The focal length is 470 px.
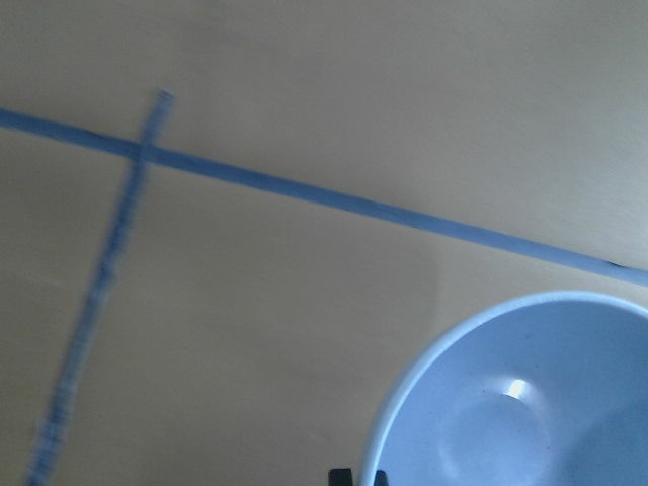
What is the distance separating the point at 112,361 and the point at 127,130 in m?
0.125

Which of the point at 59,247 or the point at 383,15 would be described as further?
the point at 383,15

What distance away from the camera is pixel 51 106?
253 mm

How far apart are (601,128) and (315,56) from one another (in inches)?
7.44

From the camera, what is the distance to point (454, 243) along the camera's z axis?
0.282 metres

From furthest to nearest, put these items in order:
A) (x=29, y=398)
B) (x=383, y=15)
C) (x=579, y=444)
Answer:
(x=383, y=15), (x=29, y=398), (x=579, y=444)

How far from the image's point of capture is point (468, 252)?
283 mm

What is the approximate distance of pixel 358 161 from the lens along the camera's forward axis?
0.277 m

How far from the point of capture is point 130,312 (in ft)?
0.826

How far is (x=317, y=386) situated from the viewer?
0.264 metres

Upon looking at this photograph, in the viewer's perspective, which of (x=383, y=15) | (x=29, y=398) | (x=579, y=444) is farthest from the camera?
(x=383, y=15)

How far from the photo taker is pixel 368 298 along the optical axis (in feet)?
0.892

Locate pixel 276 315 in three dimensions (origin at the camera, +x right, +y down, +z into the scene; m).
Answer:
(-0.027, 0.039, 0.263)

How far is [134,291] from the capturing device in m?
0.253

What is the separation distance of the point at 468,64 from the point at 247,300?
196mm

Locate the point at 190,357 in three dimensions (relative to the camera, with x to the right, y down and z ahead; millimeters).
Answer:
(-72, 61, 255)

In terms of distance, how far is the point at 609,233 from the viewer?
29.8 centimetres

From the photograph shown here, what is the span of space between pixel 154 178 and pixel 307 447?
0.170 metres

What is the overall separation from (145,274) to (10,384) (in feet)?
0.282

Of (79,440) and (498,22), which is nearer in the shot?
(79,440)

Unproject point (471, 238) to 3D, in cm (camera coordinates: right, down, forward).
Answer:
(8.8, -0.4, 28.4)

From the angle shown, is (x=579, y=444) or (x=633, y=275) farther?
(x=633, y=275)

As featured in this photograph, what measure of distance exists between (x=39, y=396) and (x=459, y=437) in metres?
0.208
